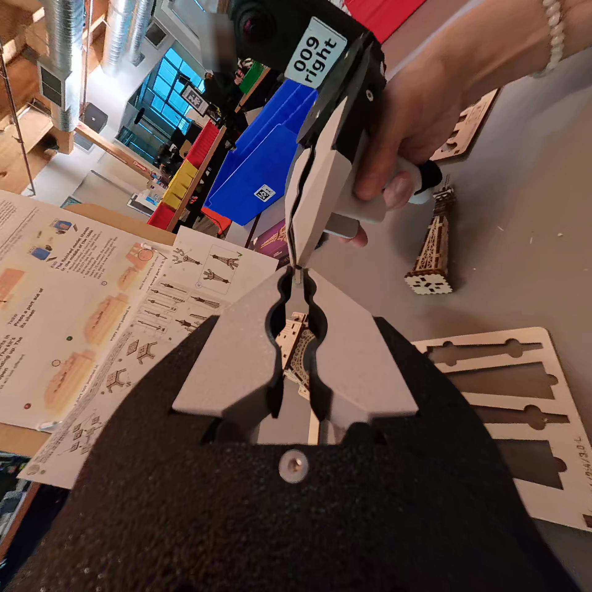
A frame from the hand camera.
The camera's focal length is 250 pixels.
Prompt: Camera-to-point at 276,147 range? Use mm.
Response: It's roughly 424 mm from the lens.

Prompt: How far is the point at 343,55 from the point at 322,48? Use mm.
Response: About 16 mm, straight-line.

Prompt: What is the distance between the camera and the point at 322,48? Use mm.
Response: I'd say 175 mm.

